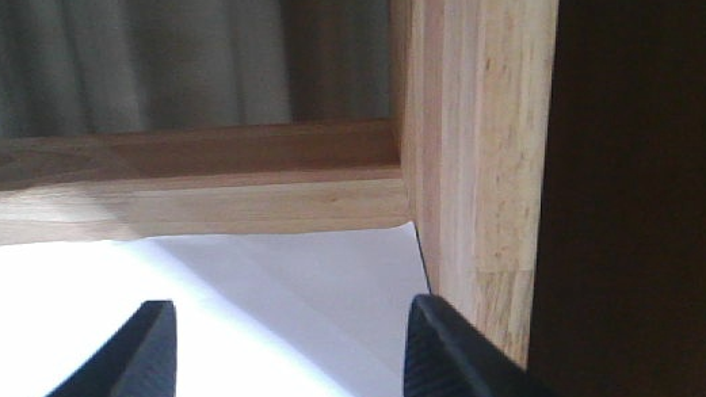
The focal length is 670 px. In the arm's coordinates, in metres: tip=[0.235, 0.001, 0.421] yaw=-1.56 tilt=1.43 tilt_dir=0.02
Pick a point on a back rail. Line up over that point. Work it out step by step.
Back rail: at (130, 187)
Where the gripper would land: below the picture
Gap right in the picture ≈ -0.096 m
Gap up in the picture ≈ 0.249 m
Picture right, in the arm's axes = (cos(yaw), sin(yaw)) = (cos(-1.56), sin(-1.56)) = (0.011, -1.000)
Picture up, in the arm's axes = (-sin(yaw), cos(yaw)) = (1.000, 0.011)
Move = gap right * picture right + gap up * picture up = -0.096 * (0.011, -1.000) + 0.249 * (1.000, 0.011) = (0.248, 0.099) m
Target = tip + move = (0.235, 0.001) + (0.248, 0.099) = (0.483, 0.100) m
Length of the move = sqrt(0.248^2 + 0.099^2) = 0.267 m
Lined up before the move (within 0.02 m)? 0.267 >= 0.02, so no
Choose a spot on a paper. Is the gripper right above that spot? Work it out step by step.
Paper: at (35, 324)
Where the gripper would land: below the picture
Gap right in the picture ≈ -0.112 m
Gap up in the picture ≈ 0.130 m
Picture right, in the arm's axes = (cos(yaw), sin(yaw)) = (cos(-1.56), sin(-1.56)) = (0.011, -1.000)
Picture up, in the arm's axes = (-sin(yaw), cos(yaw)) = (1.000, 0.011)
Move = gap right * picture right + gap up * picture up = -0.112 * (0.011, -1.000) + 0.130 * (1.000, 0.011) = (0.129, 0.113) m
Target = tip + move = (0.235, 0.001) + (0.129, 0.113) = (0.364, 0.114) m
Length of the move = sqrt(0.129^2 + 0.113^2) = 0.171 m
Lined up (within 0.02 m)? 0.171 >= 0.02, so no
